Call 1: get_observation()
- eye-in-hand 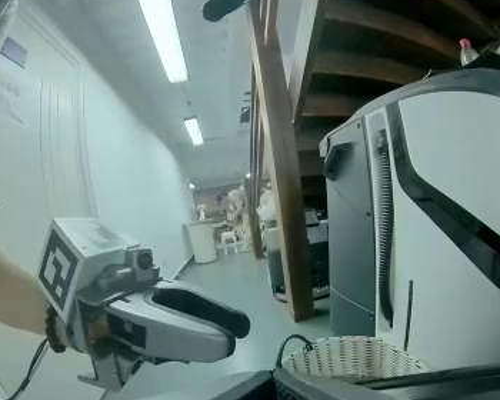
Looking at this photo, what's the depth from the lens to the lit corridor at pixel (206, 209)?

Roughly 4.33m

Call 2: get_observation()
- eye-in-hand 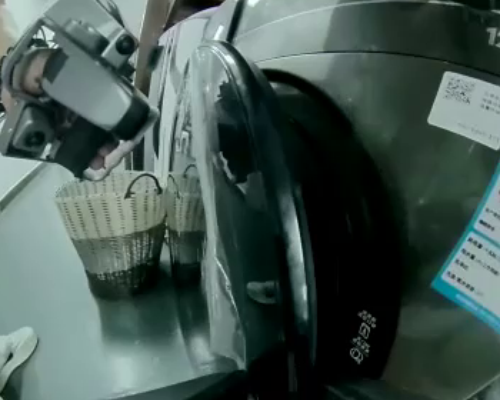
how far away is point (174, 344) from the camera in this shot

Roughly 0.58m

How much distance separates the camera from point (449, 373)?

Roughly 0.07m

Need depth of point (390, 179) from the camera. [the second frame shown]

Roughly 0.12m

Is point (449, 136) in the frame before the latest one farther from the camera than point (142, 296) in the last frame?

No

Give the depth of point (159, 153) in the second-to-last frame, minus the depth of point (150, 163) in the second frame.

2.17m

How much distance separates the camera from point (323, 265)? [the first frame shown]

Roughly 1.55m

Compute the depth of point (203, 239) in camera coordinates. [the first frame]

Roughly 3.71m

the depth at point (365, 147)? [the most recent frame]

Roughly 0.13m

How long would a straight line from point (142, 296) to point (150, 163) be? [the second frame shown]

Roughly 0.62m

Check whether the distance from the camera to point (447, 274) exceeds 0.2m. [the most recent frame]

No

